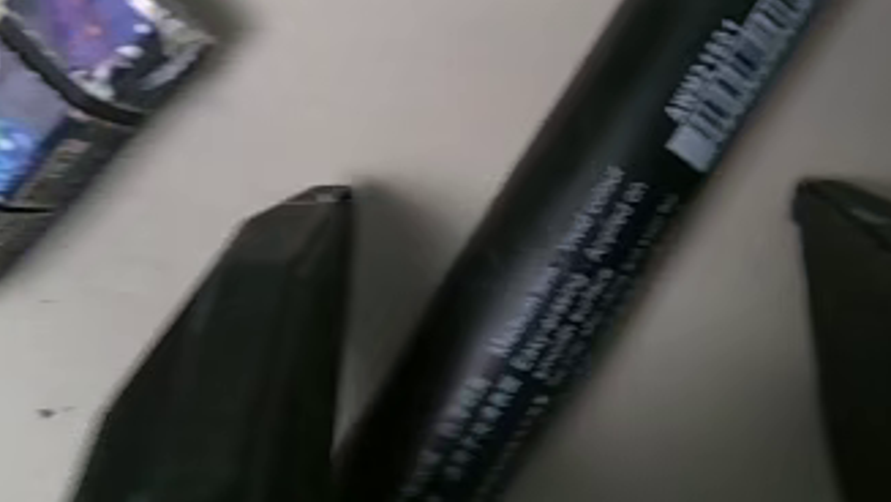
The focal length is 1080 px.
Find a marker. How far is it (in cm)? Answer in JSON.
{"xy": [614, 189], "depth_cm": 10.9}
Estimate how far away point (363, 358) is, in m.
0.123
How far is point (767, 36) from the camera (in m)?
0.109
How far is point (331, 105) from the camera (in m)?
0.122
